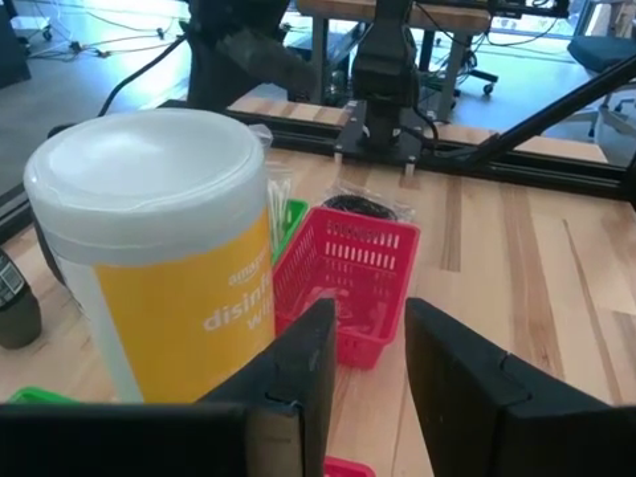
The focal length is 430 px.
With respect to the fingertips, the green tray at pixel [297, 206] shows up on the left side of the frame.
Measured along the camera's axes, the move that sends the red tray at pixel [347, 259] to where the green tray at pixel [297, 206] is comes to 5.4 centimetres to the left, 5.6 centimetres up and 1.1 centimetres back.
